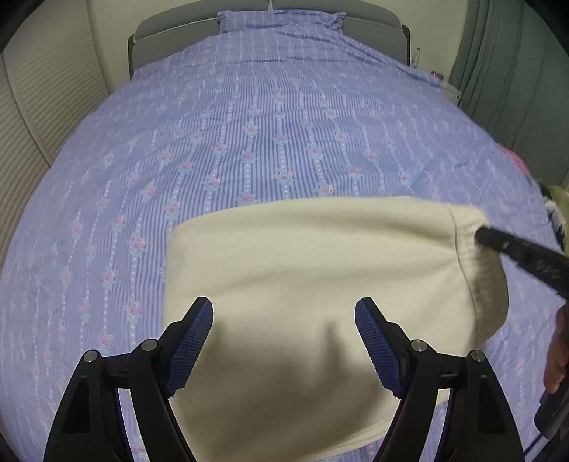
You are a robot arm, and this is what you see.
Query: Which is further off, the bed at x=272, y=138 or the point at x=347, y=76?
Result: The point at x=347, y=76
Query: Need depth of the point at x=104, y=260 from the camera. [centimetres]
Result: 23.7 centimetres
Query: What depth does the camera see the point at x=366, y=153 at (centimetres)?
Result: 35.4 centimetres
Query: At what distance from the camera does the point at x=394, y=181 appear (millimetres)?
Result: 324 millimetres
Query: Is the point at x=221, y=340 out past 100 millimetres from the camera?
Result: Yep
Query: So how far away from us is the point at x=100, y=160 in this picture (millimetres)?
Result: 366 millimetres
